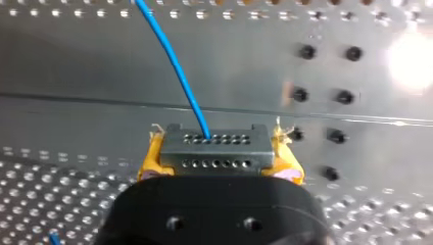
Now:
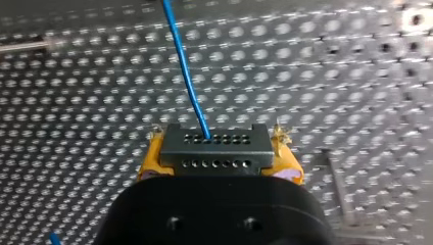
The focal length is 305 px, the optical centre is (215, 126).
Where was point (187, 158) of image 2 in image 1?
moved
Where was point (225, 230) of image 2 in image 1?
on the gripper
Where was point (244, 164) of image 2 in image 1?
moved
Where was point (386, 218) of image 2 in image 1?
out of view
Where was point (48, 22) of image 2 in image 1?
hidden
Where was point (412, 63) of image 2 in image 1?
out of view
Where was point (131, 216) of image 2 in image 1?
on the gripper
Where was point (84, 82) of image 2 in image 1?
hidden
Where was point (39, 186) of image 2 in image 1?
out of view
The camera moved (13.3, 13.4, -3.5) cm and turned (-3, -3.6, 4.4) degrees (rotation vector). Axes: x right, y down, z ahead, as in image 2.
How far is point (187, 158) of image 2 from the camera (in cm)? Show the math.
Same point in image 1: it moved, so can't triangulate
Estimated depth: about 11.7 cm
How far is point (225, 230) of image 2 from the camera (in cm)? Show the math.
Same point in image 1: it moves with the camera, so can't triangulate
Estimated depth: about 7.0 cm
